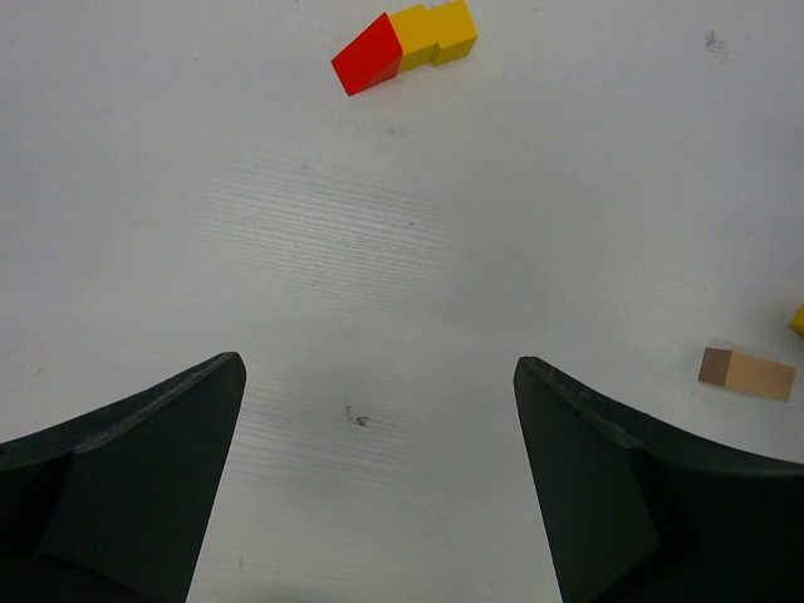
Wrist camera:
Sorting by position in the frame with the highest in the image listed first, which of the yellow block at 411,24 or the yellow cube at 797,325 comes first?
The yellow block.

Measuring sideways from the yellow cube at 797,325, which edge of the frame, right or left, could a ruler reach in the shortest distance?
Right.

Would a rightward swipe starting at the yellow block at 411,24, as seen by the camera, head toward the yellow cube at 797,325?
Yes.

